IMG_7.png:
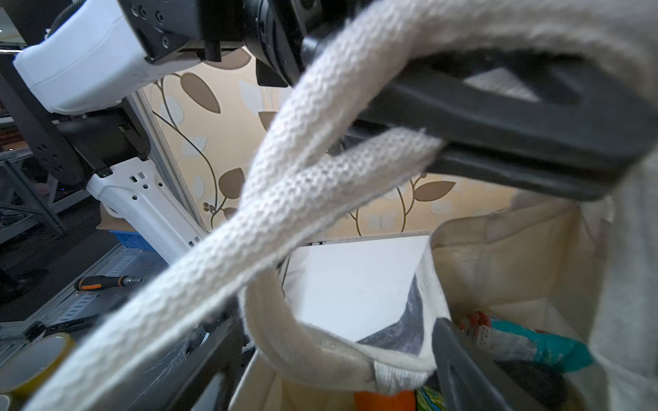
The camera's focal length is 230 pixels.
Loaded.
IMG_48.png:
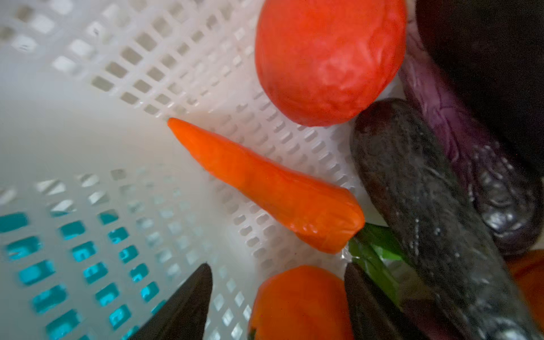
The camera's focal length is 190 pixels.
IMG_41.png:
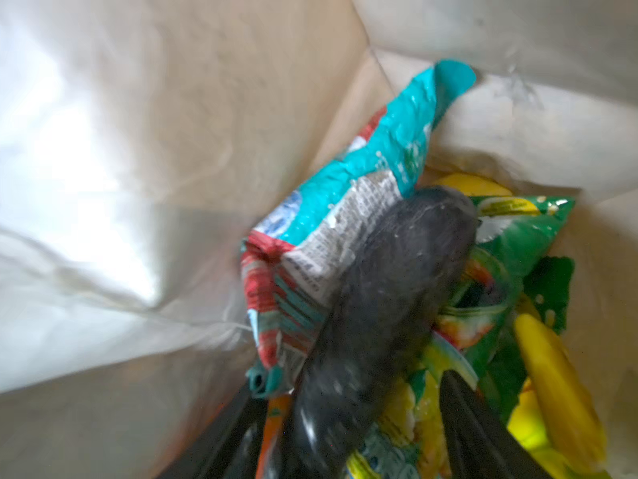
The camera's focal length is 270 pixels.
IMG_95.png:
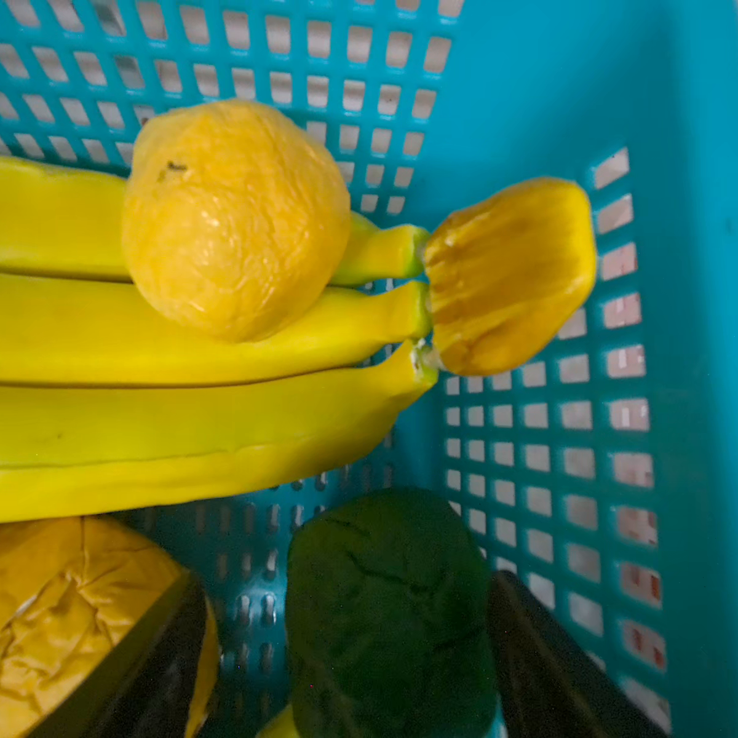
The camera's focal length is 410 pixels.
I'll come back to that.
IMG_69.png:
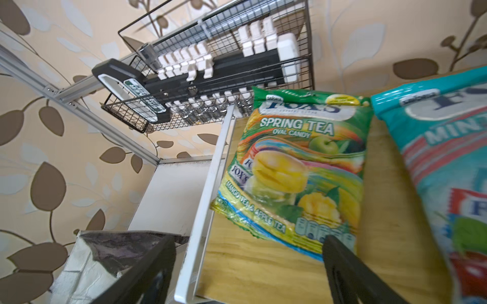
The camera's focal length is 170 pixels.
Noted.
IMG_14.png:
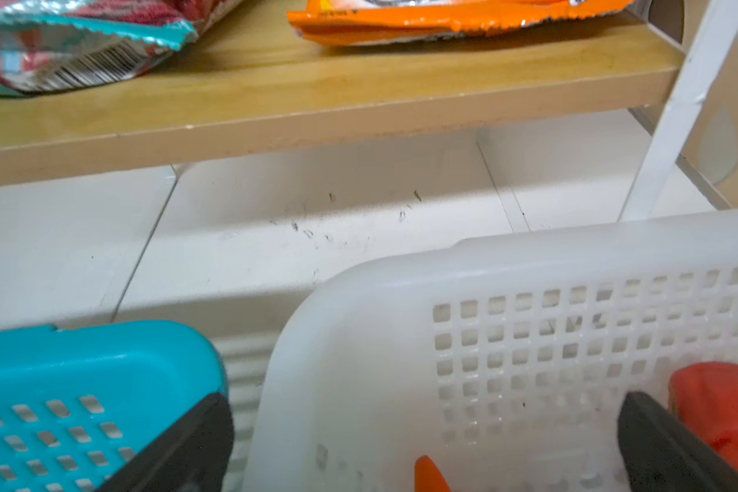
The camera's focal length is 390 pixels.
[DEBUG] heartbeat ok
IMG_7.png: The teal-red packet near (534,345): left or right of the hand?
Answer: Right
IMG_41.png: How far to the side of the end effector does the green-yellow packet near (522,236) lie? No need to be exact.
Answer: Right: 3 inches
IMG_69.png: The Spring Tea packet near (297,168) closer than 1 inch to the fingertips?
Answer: Nope
